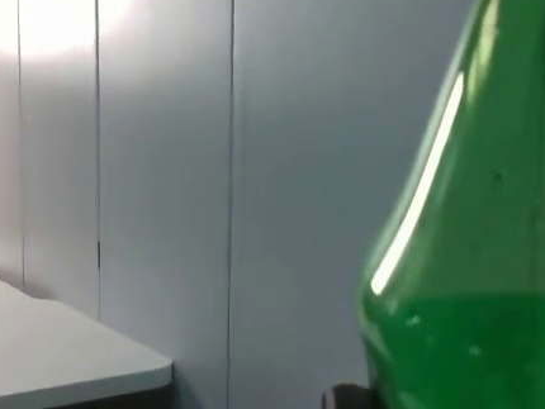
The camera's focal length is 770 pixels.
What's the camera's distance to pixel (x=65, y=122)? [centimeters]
132.3 cm.
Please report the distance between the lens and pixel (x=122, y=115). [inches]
44.4 in.
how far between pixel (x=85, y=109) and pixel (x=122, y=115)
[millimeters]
148 mm.
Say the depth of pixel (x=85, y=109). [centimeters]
124.8 cm.
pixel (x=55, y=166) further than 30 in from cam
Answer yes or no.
Yes.
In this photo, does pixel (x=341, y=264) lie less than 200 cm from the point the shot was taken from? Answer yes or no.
Yes.
